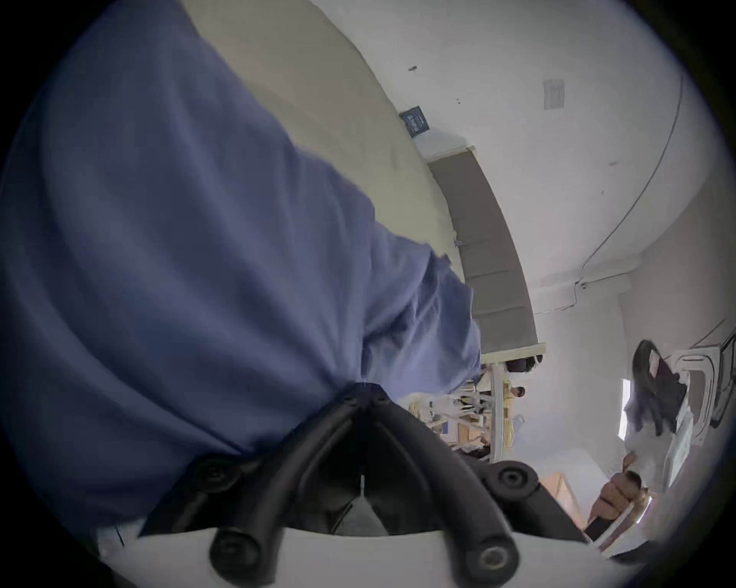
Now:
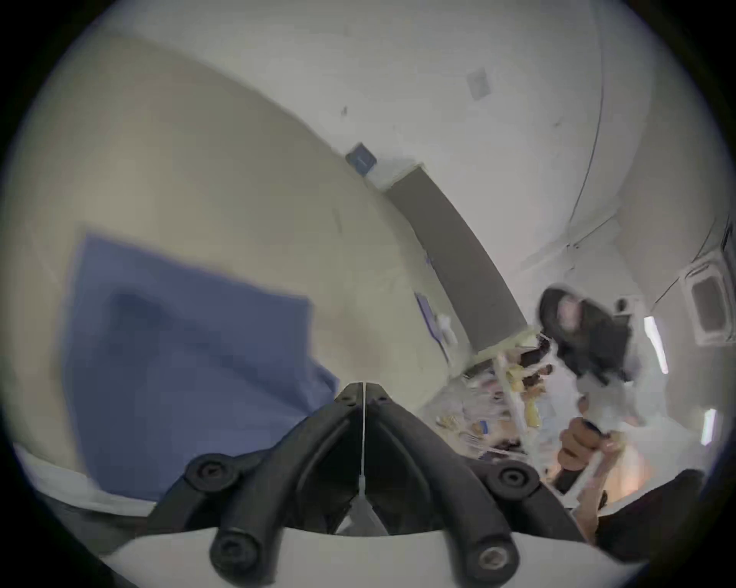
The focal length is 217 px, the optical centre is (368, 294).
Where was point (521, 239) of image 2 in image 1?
[535, 261]
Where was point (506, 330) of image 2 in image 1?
[516, 341]
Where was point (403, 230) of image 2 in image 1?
[439, 204]
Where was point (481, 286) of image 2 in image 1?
[504, 289]
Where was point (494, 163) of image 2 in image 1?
[540, 176]
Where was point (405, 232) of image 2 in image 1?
[441, 206]
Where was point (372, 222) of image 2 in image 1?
[417, 178]
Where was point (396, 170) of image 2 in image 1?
[445, 146]
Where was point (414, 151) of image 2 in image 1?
[468, 133]
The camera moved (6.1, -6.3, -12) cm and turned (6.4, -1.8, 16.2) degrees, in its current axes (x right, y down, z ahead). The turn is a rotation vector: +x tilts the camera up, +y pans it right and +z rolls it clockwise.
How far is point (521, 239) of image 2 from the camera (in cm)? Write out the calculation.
Same point in image 1: (535, 261)
Lens distortion: too large to triangulate
Estimated depth: about 294.5 cm
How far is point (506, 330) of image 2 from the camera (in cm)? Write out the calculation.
Same point in image 1: (516, 341)
Lens distortion: too large to triangulate
Estimated depth: about 82.6 cm
